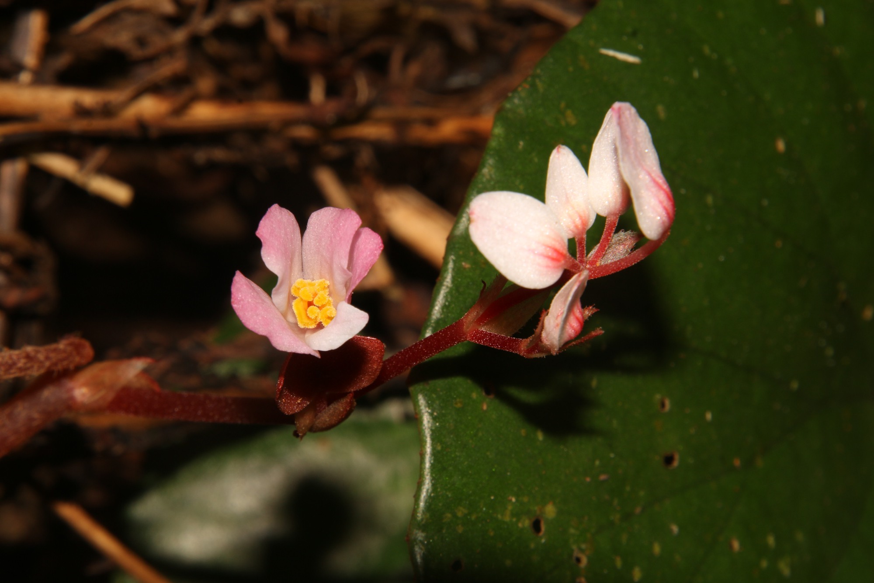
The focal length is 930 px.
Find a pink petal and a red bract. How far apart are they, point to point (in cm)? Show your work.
Pink petal: pixel (643, 173), depth ~ 8.8 cm
Red bract: pixel (327, 382), depth ~ 10.0 cm
Gap across the image ~ 3.8 cm
Depth gap = 10.0 - 8.8 = 1.2 cm
Straight-line distance = sqrt(gap across the image**2 + depth gap**2) = sqrt(3.8**2 + 1.2**2) = 4.0 cm
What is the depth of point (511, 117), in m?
0.116
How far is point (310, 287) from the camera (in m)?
0.105
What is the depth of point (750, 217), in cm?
13.6
